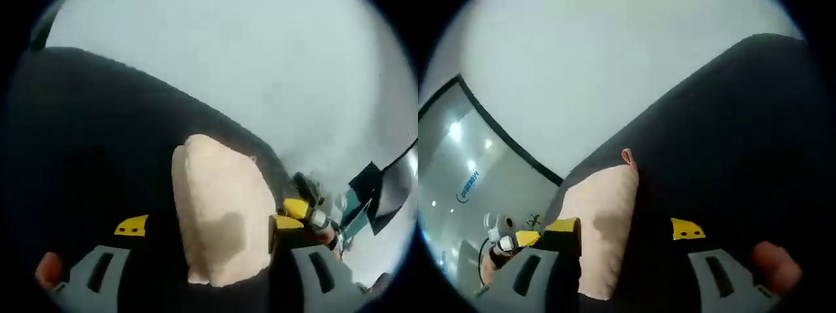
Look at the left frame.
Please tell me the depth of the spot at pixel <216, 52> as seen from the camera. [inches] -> 14.1 in
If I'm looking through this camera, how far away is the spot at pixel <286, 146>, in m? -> 0.754 m
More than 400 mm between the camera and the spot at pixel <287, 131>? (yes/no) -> yes
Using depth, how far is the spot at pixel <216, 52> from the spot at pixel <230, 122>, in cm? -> 26.8 cm
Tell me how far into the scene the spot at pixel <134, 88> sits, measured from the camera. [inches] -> 9.5 in
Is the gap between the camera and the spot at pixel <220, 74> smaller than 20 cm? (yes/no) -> no
